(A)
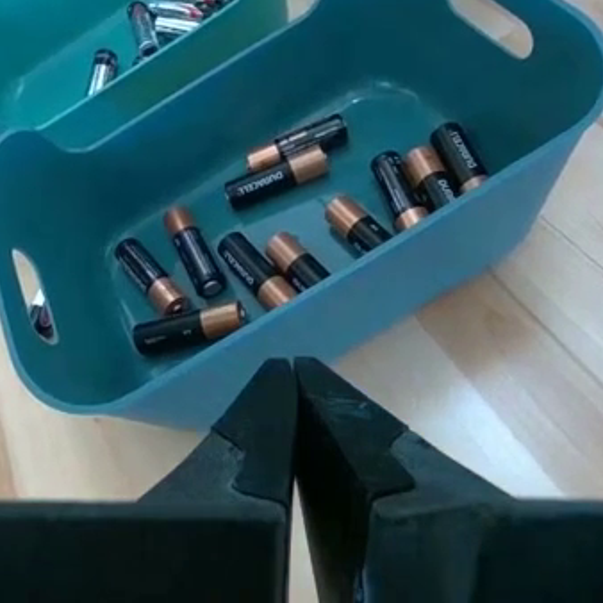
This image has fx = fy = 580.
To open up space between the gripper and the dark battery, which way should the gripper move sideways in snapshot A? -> Right.
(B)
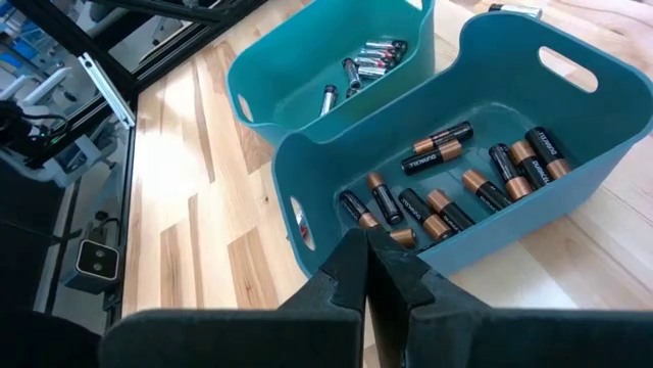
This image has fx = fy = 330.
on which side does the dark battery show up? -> Right.
